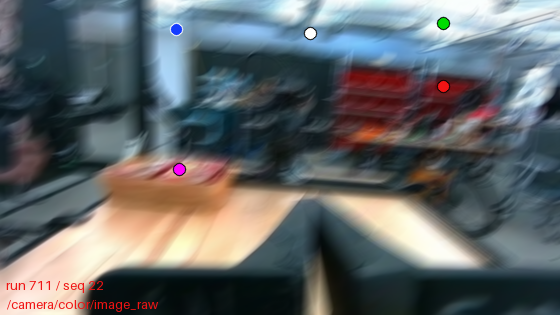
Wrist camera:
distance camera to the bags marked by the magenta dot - 0.62 meters.
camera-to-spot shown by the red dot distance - 3.84 meters.
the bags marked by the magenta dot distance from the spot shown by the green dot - 5.40 meters.
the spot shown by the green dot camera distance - 4.61 meters.
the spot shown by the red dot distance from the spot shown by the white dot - 2.25 meters.
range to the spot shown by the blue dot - 4.54 meters.
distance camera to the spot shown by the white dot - 4.76 meters.
